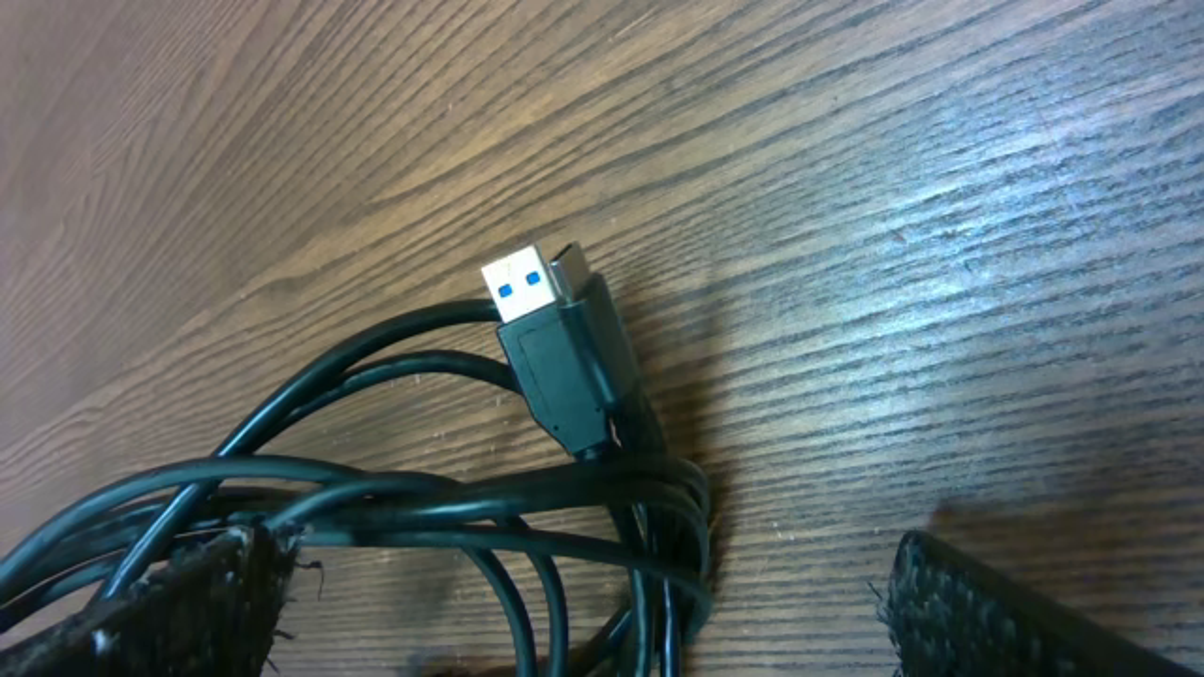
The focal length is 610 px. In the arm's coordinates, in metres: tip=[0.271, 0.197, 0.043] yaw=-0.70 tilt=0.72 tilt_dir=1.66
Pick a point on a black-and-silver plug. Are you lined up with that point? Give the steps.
Black-and-silver plug: pixel (561, 335)
Spot straight below the gripper: (682, 516)
Error right in the picture ≈ -0.009 m
Error up in the picture ≈ 0.036 m
Picture right, in the arm's axes = (cos(yaw), sin(yaw)) = (cos(-0.70), sin(-0.70)) = (0.765, -0.644)
Picture up, in the arm's axes = (-sin(yaw), cos(yaw)) = (0.644, 0.765)
Move = error right * picture right + error up * picture up = -0.009 * (0.765, -0.644) + 0.036 * (0.644, 0.765) = (0.016, 0.033) m
Target = tip + move = (0.271, 0.197) + (0.016, 0.033) = (0.287, 0.230) m
Distance to move = sqrt(0.016^2 + 0.033^2) = 0.037 m
Lined up (within 0.02 m)? 0.037 >= 0.02, so no
